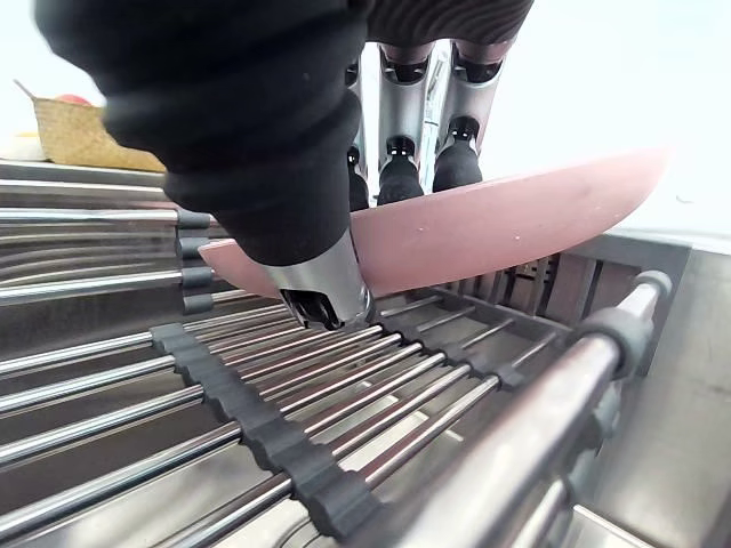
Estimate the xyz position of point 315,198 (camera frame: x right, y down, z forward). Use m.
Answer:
(-0.007, -0.016, 0.061)

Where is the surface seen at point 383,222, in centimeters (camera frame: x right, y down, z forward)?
(0.6, -1.6, 8.6)

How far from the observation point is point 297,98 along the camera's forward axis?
4.8cm

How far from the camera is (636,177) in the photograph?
8.3cm

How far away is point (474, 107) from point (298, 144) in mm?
96

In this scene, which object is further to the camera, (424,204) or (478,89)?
(478,89)

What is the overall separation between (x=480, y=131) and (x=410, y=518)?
12.8 centimetres

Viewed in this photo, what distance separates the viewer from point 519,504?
0.142 ft

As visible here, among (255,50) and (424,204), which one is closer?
(255,50)

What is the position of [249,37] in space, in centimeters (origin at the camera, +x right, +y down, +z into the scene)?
(-1.3, -3.0, 4.1)

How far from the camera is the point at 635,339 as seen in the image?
0.193 feet

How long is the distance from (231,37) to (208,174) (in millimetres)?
19

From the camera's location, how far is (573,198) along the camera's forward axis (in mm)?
84

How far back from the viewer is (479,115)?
5.14 inches

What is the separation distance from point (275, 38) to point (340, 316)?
0.205 feet

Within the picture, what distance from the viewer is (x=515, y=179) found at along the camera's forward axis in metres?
0.081

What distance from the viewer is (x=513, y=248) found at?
90mm

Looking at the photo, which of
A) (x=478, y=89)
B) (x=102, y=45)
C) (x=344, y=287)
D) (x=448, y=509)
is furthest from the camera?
(x=478, y=89)

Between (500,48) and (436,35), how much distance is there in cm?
2.9

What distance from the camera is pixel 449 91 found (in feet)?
0.412

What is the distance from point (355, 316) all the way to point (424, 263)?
25mm

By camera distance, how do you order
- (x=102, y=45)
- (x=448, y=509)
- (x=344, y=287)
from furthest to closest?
(x=344, y=287) > (x=448, y=509) > (x=102, y=45)
